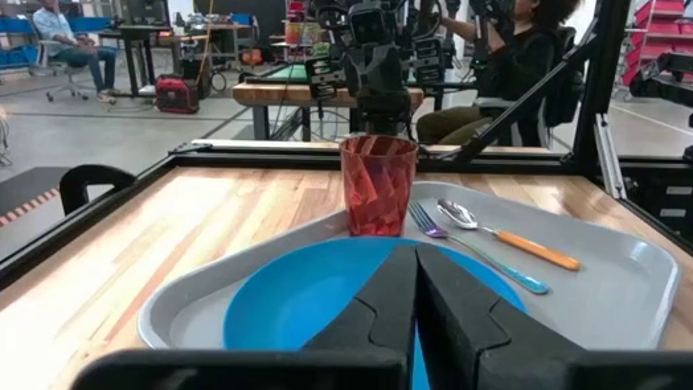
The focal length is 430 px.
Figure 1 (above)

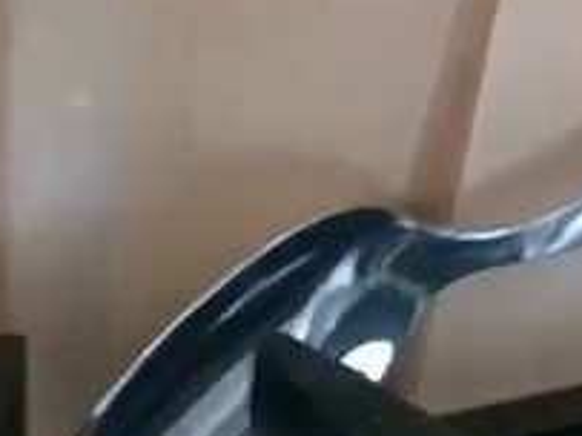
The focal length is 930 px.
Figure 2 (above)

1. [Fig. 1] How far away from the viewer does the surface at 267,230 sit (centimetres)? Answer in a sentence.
By my estimate, the surface at 267,230 is 55.5 centimetres from the camera.
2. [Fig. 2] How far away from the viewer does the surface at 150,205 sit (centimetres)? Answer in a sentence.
The surface at 150,205 sits 11.2 centimetres from the camera.
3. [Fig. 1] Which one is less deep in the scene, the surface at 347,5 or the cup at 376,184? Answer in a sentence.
For the surface at 347,5 versus the cup at 376,184, closer to the camera is the cup at 376,184.
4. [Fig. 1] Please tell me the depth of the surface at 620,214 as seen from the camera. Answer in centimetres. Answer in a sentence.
The surface at 620,214 is at a depth of 59.1 centimetres.
